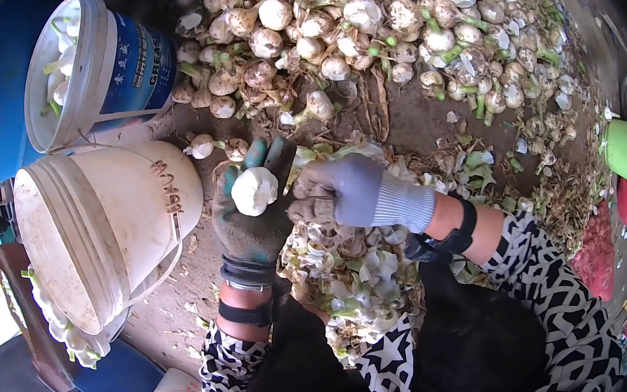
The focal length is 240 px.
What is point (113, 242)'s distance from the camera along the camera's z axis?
229 mm

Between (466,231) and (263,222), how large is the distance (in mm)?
234

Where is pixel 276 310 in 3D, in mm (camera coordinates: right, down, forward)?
(-54, 173, 334)

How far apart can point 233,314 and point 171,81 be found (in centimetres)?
46.3

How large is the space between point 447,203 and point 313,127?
1.014 feet

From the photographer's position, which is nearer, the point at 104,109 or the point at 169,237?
the point at 104,109

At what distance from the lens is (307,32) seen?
30.1 centimetres

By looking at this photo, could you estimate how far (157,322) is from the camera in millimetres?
693

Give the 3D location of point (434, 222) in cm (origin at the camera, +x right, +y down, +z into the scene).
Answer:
(12.8, 2.7, 23.1)

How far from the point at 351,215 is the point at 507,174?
1.652 feet

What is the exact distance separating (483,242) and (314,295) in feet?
1.332

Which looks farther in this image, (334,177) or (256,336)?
(256,336)

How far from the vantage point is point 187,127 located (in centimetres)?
47.5

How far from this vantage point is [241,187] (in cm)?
24.6

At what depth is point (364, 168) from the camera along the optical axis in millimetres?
237

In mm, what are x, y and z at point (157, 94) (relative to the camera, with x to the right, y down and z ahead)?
(-313, -209, 384)

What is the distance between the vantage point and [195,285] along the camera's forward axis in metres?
0.613

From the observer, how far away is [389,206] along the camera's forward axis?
234 mm

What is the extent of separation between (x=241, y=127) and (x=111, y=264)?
14.23 inches

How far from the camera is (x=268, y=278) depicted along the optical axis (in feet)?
0.947

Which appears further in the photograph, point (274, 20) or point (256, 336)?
point (274, 20)
